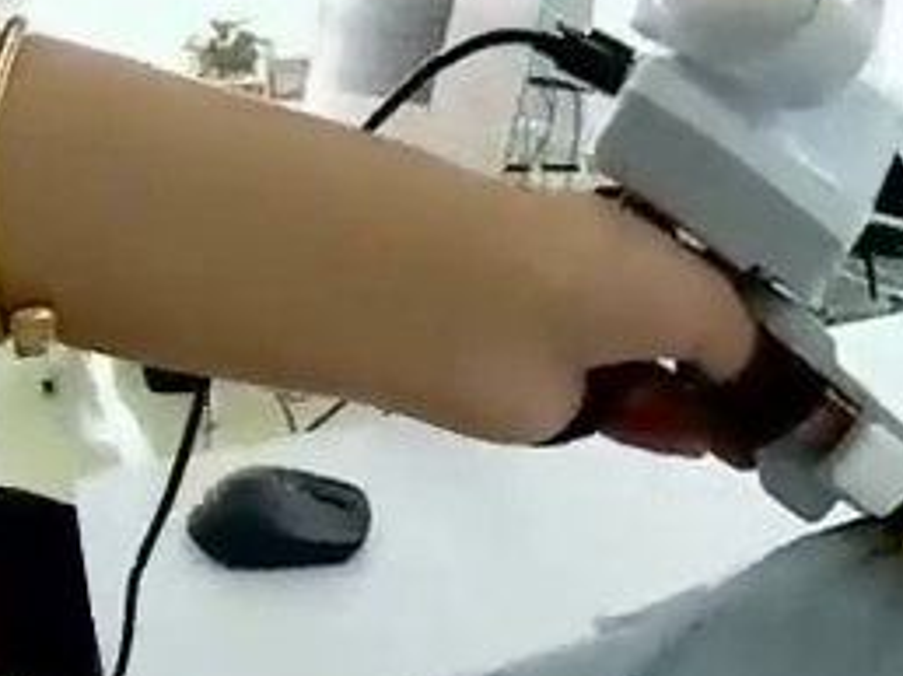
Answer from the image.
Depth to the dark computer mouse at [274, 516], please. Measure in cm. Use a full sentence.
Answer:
In this image, the depth of the dark computer mouse at [274, 516] is roughly 38.7 centimetres.
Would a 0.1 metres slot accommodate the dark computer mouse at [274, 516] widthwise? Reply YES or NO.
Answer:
YES.
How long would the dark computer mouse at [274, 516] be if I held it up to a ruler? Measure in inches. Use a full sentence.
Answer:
The true length of the dark computer mouse at [274, 516], not its pixel size, is 3.9 inches.
